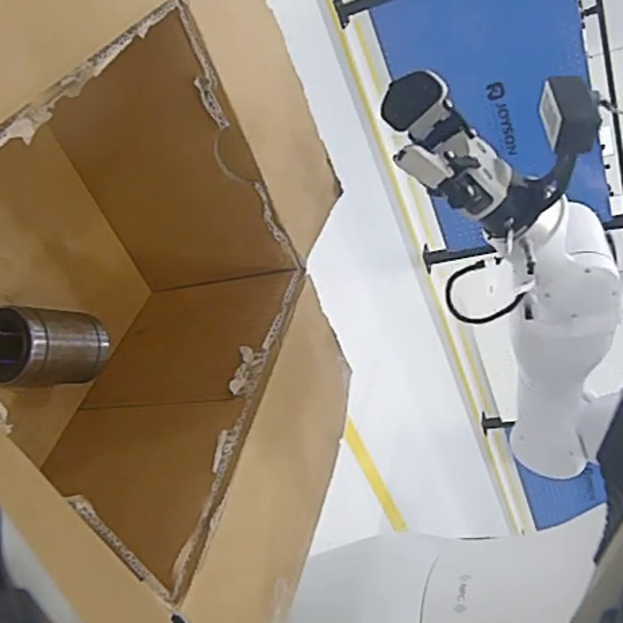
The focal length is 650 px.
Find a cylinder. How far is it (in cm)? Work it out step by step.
Position in the image: (20, 345)
Edges: (44, 308), (44, 384)
Size in pixels = 384 − 308 = 76 px
Real size ≈ 4.8 cm
Distance from the camera = focal length × real size / size in pixels = 650 × 4.8 / 76 = 41.1 cm
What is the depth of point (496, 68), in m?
2.940
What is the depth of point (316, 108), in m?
2.731
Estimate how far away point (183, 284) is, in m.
0.585
